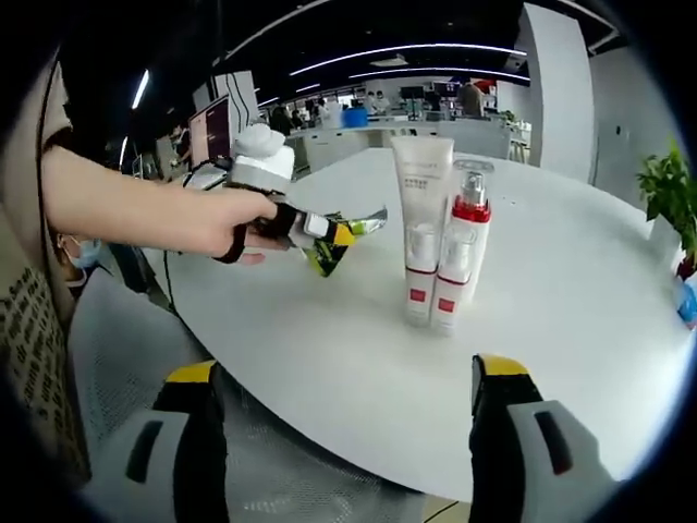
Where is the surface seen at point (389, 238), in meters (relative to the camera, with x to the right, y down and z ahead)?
(0.075, -0.040, 0.398)

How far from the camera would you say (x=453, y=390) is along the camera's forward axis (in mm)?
174

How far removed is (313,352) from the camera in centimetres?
23.7

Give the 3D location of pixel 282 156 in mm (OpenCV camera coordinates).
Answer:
(-68, -111, 220)

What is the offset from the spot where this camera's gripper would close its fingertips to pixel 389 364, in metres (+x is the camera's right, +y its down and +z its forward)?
(0.032, 0.050, 0.085)

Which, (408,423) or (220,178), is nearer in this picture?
(408,423)

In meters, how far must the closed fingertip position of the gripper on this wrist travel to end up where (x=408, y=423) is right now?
0.103

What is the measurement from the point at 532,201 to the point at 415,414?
604 mm

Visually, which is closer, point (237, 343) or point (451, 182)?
point (451, 182)

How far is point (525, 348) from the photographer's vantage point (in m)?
0.184

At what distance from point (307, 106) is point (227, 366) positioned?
5766mm

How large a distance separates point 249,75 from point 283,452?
5390 mm

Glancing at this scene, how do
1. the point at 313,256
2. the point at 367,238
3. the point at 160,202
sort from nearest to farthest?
the point at 160,202
the point at 313,256
the point at 367,238

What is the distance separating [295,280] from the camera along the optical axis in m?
0.343

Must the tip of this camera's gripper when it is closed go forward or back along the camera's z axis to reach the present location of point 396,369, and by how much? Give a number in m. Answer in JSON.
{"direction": "forward", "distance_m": 0.078}

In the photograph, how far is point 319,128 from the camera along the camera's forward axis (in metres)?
2.898

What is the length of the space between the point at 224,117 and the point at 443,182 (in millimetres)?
660

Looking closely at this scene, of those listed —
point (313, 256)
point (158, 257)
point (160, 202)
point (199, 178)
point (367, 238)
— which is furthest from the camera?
point (199, 178)

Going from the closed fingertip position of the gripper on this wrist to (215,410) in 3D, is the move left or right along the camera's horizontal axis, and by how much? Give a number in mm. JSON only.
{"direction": "left", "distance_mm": 64}

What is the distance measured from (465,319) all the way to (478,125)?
47.44 inches

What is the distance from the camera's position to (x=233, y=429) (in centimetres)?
17.0

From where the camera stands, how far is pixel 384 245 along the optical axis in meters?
0.381

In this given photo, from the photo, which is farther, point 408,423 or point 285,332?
point 285,332

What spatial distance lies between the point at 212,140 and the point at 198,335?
63.5 cm

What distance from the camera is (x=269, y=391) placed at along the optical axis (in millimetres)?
202

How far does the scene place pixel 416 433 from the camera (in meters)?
0.150

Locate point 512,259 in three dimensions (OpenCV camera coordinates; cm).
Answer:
(26.5, -0.1, 29.8)
